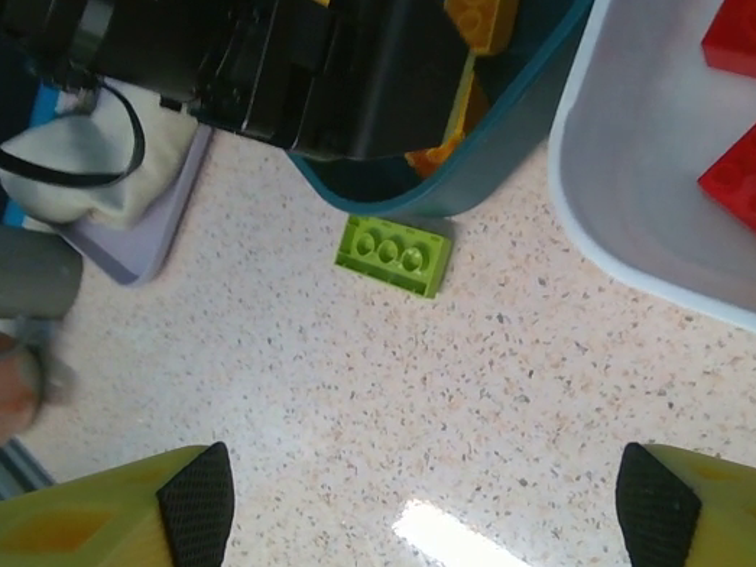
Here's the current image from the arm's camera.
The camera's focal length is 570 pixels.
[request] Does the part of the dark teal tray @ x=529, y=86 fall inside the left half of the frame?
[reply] no
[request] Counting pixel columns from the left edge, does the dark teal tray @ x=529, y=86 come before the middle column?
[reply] no
